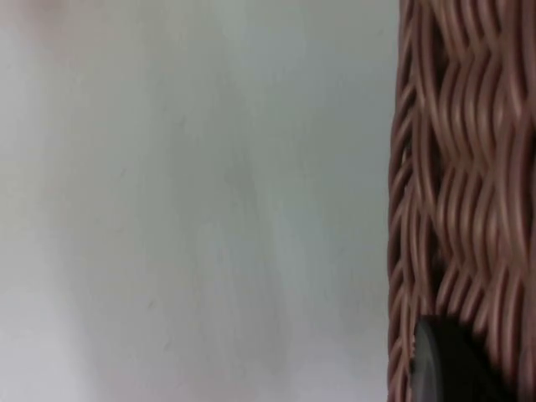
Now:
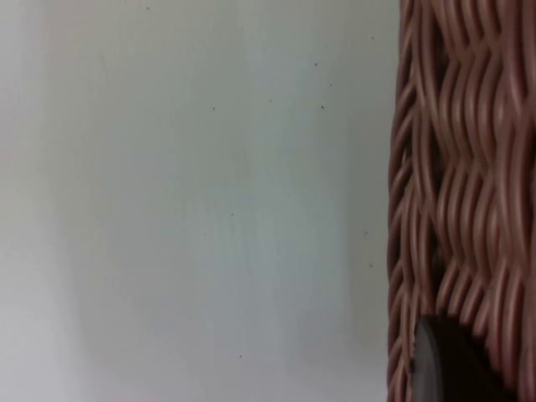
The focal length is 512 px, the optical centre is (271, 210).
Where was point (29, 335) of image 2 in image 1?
out of view
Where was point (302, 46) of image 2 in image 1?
[129, 285]
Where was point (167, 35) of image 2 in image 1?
out of view
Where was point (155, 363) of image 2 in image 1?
out of view
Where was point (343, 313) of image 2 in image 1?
out of view
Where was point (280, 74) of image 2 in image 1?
[105, 323]
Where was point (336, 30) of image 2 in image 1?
[170, 257]
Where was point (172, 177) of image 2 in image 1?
out of view
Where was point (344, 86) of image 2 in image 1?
[190, 313]
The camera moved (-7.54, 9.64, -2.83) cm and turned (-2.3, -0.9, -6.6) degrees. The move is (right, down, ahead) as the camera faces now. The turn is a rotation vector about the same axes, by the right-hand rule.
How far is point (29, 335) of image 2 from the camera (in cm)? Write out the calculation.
Match in image 1: out of view, so can't triangulate
Depth by eye ~ 21.6 cm
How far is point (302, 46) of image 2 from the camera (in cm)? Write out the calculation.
Match in image 1: (129, 285)
Lens distortion: small
With the camera's turn undone = (129, 285) rotated by (2.3, 0.9, 6.6) degrees = (132, 248)
Shift in y = 248 - 46 = 202 px
Pixels from centre = 248 - 210 = 38 px
Depth = (focal length * move down - pixels from centre * move ahead) / shift = (512 * 9.64 - 38 * (-2.83)) / 202 = (4935.68 - (-107.54)) / 202 = 5043.22 / 202 = 25.0 cm
